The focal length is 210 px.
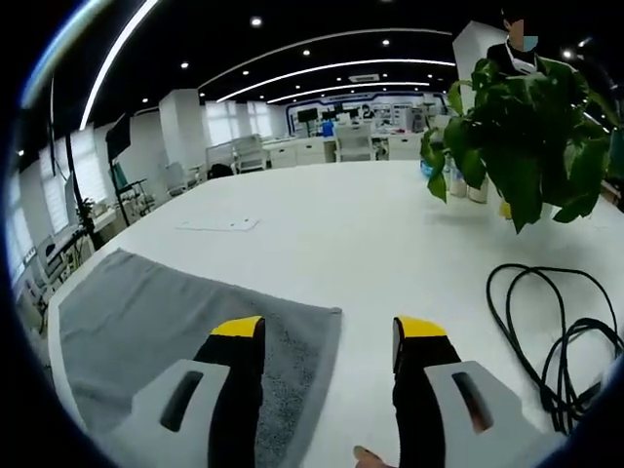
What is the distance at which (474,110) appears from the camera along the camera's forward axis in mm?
183

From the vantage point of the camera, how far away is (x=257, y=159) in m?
2.712

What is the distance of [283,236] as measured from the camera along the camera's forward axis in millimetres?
356

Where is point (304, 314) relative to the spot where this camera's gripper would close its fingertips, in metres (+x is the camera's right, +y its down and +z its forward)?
(-0.029, 0.035, 0.072)

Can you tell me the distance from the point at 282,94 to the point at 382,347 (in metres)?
6.747

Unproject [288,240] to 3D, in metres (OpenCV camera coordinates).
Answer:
(-0.057, 0.022, 0.341)

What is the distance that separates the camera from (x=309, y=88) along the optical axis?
199.97 inches

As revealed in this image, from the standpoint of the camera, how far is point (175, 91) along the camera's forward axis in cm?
277.5

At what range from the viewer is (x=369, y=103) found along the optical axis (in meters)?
5.170

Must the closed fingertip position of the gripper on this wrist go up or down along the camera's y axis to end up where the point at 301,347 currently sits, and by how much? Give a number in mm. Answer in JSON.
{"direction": "down", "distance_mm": 55}

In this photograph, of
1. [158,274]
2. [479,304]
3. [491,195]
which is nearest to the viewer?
[479,304]

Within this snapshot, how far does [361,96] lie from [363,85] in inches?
13.94

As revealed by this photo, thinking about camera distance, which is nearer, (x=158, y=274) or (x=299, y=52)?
(x=158, y=274)

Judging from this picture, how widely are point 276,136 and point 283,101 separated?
45.99 inches

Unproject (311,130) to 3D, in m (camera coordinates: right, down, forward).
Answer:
(-0.285, -2.587, 5.072)

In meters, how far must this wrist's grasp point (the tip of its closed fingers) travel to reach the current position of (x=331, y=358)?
0.063

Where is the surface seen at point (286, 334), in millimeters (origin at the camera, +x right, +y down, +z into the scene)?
(-35, 105, 179)

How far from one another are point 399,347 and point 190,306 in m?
0.257

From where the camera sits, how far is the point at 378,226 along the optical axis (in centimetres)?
34.0

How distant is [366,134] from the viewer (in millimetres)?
2313

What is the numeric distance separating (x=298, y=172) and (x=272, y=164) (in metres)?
2.078

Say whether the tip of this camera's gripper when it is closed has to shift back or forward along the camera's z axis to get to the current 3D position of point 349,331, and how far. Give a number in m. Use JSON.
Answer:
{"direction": "forward", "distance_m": 0.047}

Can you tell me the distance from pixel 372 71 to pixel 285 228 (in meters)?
6.016

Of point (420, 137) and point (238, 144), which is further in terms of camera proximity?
point (238, 144)

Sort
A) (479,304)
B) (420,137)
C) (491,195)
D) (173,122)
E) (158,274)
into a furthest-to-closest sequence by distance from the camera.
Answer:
(173,122) > (420,137) > (491,195) > (158,274) > (479,304)

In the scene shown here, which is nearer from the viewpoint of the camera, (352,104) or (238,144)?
(238,144)

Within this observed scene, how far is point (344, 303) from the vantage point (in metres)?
0.208
